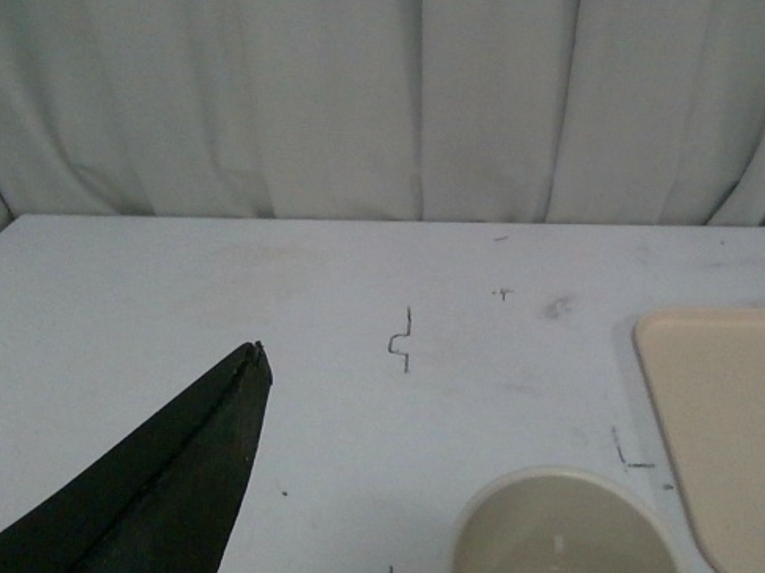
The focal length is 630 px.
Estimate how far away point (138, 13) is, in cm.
47.5
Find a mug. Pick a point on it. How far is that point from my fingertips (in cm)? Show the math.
Where the fingertips would meet: at (510, 348), depth ≈ 10.2 cm
Mug: at (568, 531), depth ≈ 30.2 cm
Forward = object depth - fingertip depth = 30.2 - 10.2 = 20.0 cm
Right of the fingertips ≈ 4.6 cm
Down from the fingertips ≈ 13.1 cm
Total distance = √(forward² + right² + down²) = √(20.0² + 4.6² + 13.1²) = 24.3 cm
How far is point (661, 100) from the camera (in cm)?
51.6
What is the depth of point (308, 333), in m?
0.48
